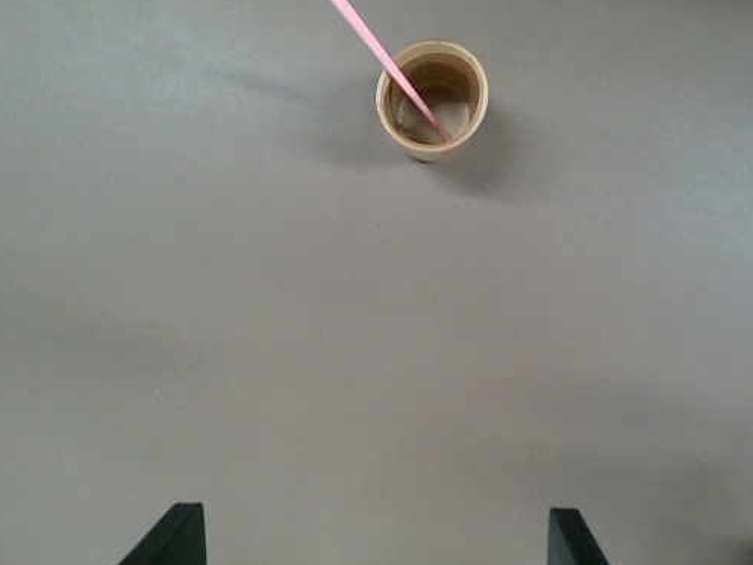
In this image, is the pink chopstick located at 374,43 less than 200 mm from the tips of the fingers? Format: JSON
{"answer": false}
